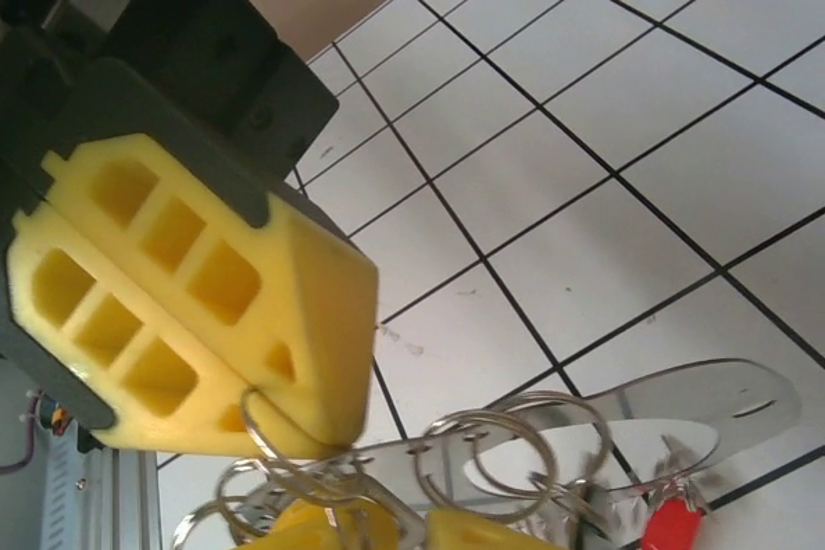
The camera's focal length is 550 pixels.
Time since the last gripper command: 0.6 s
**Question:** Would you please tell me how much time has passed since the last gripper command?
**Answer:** It has been 0.6 seconds since the last gripper command.

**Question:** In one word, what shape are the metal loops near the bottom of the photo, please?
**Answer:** Round

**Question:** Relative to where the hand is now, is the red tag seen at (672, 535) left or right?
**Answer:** right

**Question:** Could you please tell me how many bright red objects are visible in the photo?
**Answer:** There is one bright red object.

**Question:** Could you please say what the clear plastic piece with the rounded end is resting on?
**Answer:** A white surface with black grid lines.

